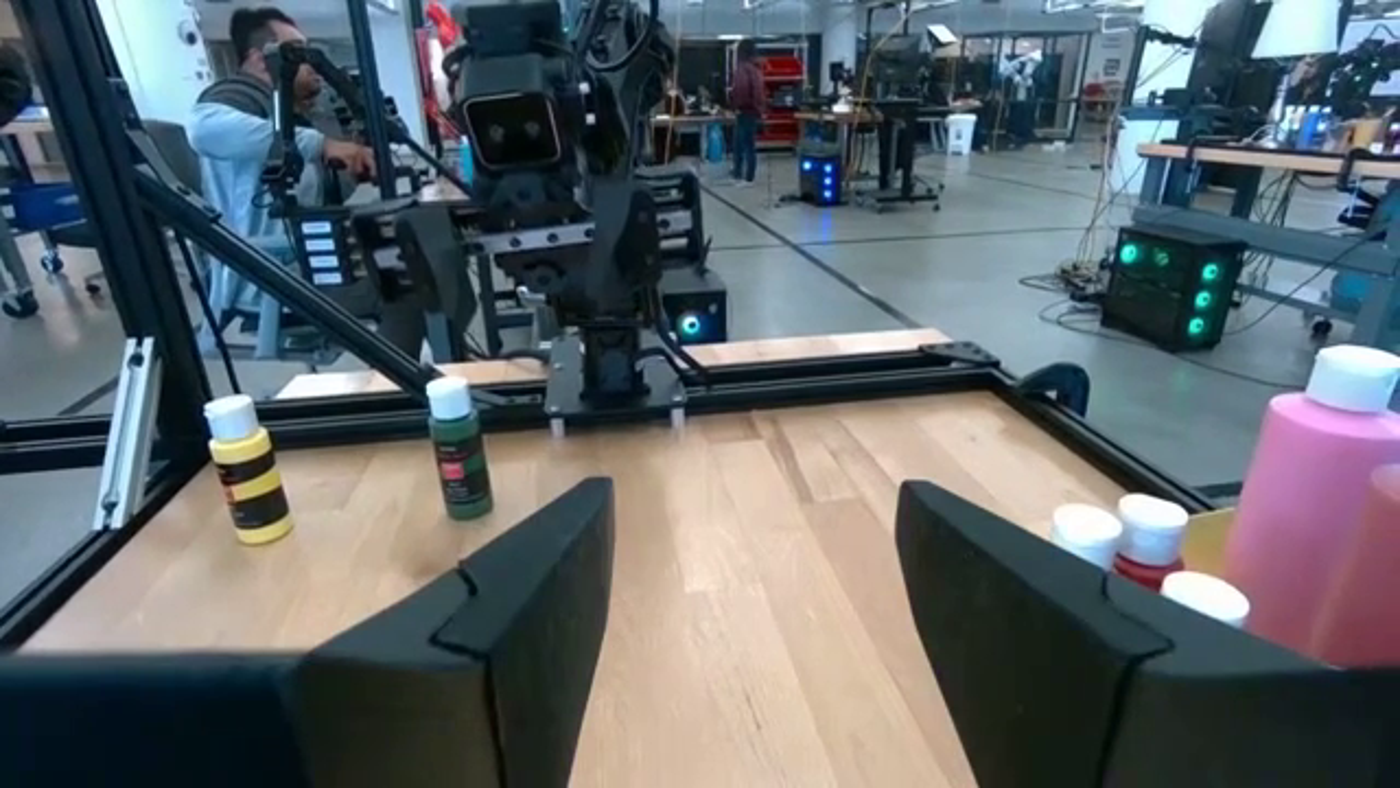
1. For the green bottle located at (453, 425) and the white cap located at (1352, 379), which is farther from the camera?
the green bottle
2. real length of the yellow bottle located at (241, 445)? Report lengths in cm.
around 10.3 cm
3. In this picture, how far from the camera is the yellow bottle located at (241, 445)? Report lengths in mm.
around 458 mm
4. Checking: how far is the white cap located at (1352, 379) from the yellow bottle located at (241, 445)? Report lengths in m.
around 0.600 m
